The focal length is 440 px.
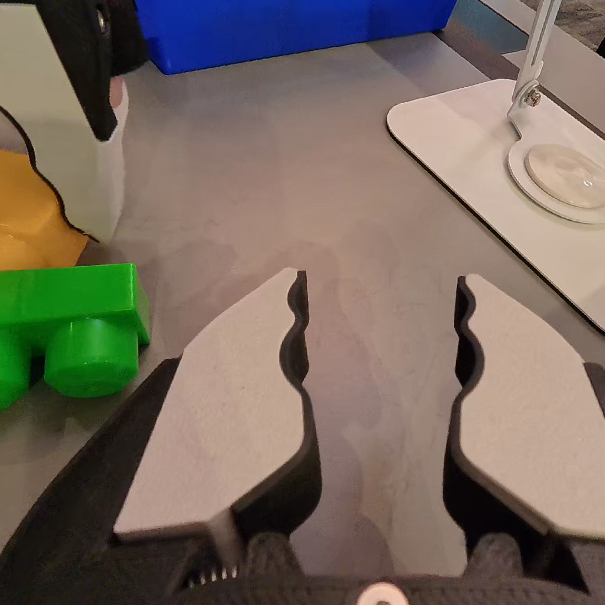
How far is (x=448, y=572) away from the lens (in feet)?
0.487

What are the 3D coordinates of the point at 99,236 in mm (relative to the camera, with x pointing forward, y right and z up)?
(202, -80, 27)

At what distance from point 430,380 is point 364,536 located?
6.9cm

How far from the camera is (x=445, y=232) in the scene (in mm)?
246

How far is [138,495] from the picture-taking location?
7.2cm

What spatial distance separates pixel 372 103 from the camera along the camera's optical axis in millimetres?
312

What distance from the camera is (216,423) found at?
82 mm

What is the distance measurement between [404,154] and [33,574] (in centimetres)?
27.5

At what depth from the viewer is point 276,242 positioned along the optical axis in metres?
0.228

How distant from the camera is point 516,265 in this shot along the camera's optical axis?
23.6 cm

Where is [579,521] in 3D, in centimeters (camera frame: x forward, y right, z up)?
(5.7, 4.0, -3.1)

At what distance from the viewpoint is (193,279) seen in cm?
21.1

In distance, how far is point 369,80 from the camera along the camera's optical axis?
329 millimetres

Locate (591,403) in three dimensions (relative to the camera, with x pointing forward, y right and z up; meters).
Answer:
(0.074, 0.054, -0.019)

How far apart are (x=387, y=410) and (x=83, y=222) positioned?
0.141 meters
